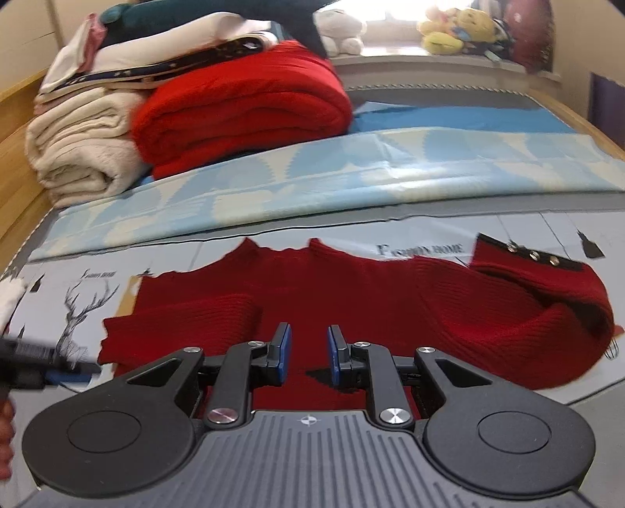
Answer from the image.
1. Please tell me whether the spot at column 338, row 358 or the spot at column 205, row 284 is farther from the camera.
spot at column 205, row 284
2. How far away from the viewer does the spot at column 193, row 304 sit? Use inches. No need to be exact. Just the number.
14
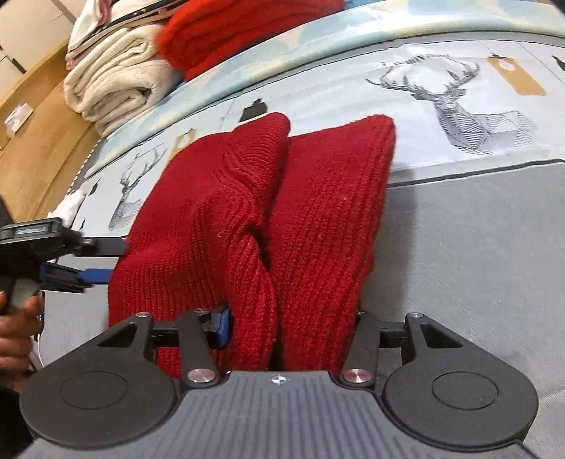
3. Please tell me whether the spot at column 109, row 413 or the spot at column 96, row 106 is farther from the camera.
spot at column 96, row 106
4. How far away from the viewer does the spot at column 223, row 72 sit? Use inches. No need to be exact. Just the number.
25
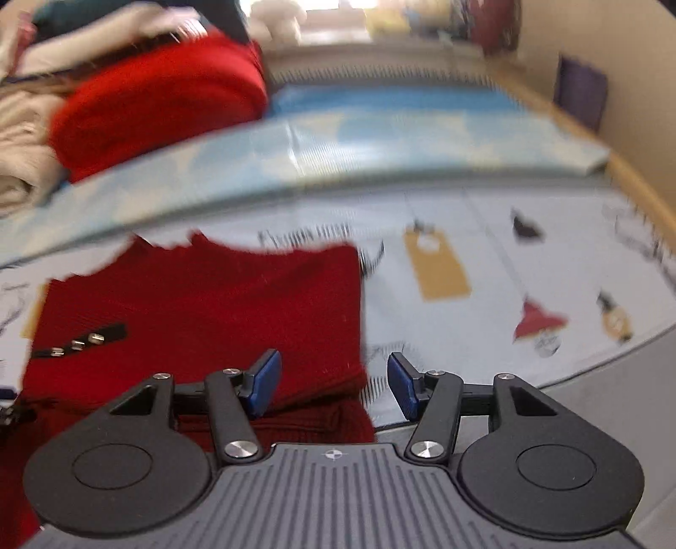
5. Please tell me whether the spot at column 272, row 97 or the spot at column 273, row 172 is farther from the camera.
spot at column 272, row 97
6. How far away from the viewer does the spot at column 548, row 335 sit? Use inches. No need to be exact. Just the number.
11
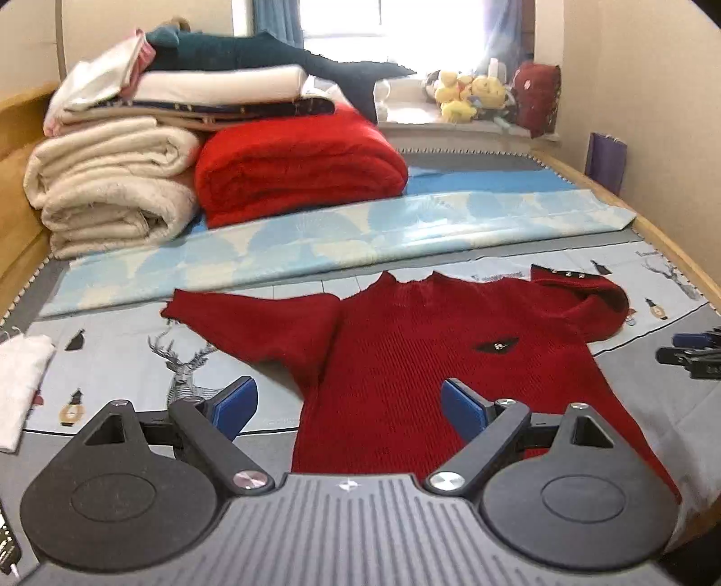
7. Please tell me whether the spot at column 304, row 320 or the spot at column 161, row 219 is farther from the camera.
spot at column 161, row 219
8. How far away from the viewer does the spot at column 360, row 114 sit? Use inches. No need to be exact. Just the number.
37
